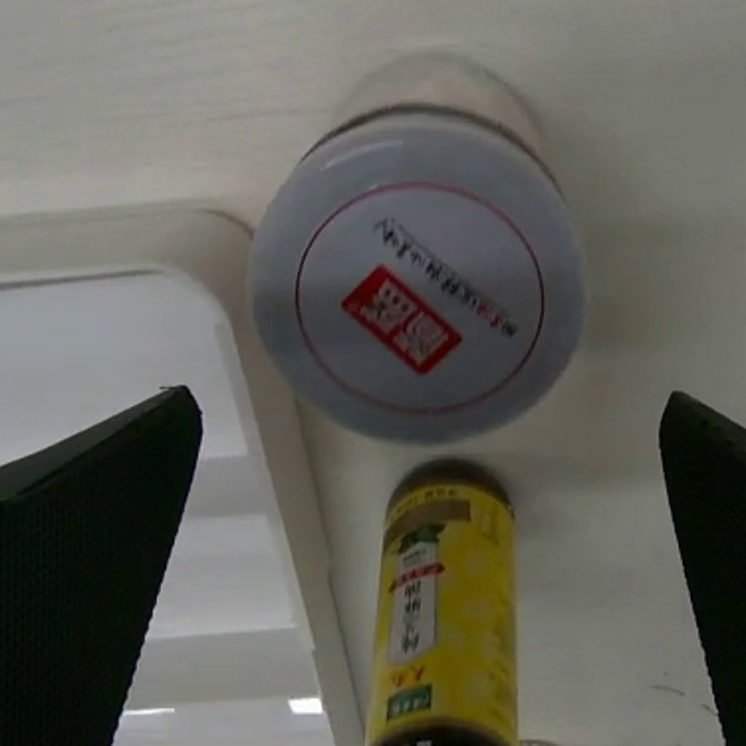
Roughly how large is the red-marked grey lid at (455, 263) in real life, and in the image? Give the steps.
True size ≈ 5.9 cm
Endpoints: (258, 327), (570, 227)
Size in the image = √((570 − 258)² + (327 − 227)²) = 328 px
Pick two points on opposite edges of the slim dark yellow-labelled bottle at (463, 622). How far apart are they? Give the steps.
True size ≈ 3.8 cm
Endpoints: (377, 622), (514, 622)
Size in the image = 514 − 377 = 137 px
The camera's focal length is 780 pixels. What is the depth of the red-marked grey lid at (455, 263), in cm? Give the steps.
Distance = focal length × true size / size in the image = 780 × 5.9 / 328 = 14.0 cm
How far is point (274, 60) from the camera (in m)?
0.212
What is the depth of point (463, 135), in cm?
12.9
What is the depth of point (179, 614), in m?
0.291
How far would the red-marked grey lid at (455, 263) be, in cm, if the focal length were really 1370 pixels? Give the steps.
Distance = focal length × true size / size in the image = 1370 × 5.9 / 328 = 24.6 cm
